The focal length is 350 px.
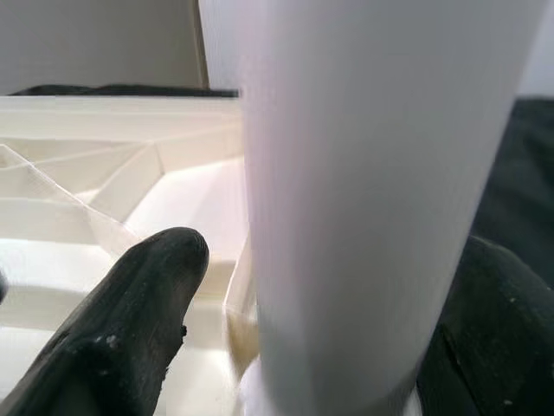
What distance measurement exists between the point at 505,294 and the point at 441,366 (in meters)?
0.018

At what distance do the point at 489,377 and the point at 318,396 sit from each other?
0.094 feet

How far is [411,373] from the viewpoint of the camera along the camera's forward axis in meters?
0.062

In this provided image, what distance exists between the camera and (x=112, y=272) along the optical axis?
0.233 ft

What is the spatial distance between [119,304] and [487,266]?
6.5cm

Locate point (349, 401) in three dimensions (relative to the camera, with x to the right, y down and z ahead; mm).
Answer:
(13, 35, 62)

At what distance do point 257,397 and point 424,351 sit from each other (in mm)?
32

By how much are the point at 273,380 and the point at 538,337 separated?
43 millimetres

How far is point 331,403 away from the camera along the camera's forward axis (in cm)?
6.3

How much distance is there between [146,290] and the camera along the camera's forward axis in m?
0.065

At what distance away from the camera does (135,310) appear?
6.1cm

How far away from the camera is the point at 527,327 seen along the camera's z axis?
5.4 cm

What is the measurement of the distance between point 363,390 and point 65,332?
0.051m

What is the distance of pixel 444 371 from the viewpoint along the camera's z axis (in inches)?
2.52

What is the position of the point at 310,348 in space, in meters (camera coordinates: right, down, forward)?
(0.005, 0.022, 0.054)

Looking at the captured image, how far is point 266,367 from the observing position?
0.205ft

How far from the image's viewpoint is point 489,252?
64mm

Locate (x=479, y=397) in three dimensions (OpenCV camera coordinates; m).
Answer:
(0.036, 0.034, 0.061)
